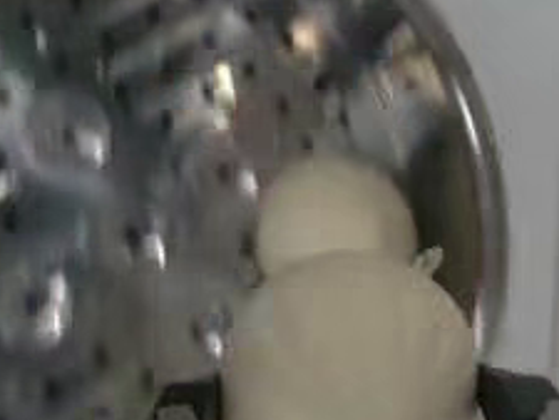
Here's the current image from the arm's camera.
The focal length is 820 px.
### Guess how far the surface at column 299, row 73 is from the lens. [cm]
From the viewpoint of this photo, the surface at column 299, row 73 is 39.7cm away.

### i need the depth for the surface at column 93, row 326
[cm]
The distance from the camera to the surface at column 93, row 326 is 35.7cm.

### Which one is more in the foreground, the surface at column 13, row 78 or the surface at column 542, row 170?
Of the surface at column 13, row 78 and the surface at column 542, row 170, the one in front from the camera's view is the surface at column 13, row 78.

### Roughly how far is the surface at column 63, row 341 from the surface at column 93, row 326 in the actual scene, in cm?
The distance of the surface at column 63, row 341 from the surface at column 93, row 326 is about 1.4cm.

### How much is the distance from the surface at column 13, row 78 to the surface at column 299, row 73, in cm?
In the real scene, the surface at column 13, row 78 and the surface at column 299, row 73 are separated by 13.0cm, point to point.

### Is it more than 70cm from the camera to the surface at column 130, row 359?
no

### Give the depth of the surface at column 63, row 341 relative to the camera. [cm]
The surface at column 63, row 341 appears at a camera distance of 35.3cm.

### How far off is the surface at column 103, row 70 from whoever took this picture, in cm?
From where the picture was taken, the surface at column 103, row 70 is about 37.2cm away.

